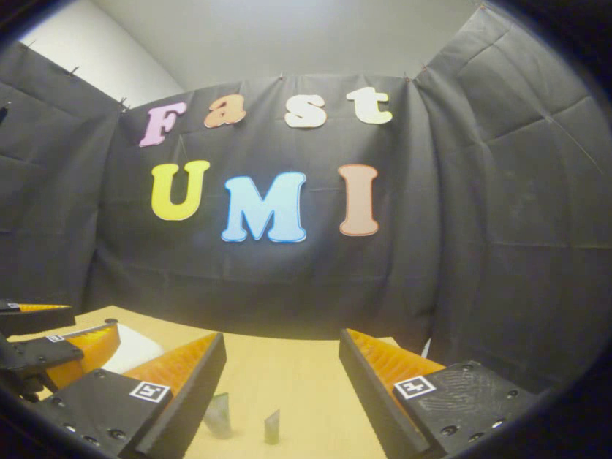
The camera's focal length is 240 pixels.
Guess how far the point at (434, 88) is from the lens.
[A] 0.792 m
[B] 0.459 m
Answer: A
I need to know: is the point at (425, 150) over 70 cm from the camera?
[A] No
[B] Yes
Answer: B
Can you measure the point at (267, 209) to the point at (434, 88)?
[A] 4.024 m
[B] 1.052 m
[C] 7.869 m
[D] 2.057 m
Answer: B
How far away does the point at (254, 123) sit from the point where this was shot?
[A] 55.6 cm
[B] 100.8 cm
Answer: B
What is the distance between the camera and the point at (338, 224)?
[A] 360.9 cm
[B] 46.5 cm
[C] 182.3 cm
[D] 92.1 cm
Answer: D
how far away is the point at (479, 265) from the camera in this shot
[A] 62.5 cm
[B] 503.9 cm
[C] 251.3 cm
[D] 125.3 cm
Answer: A
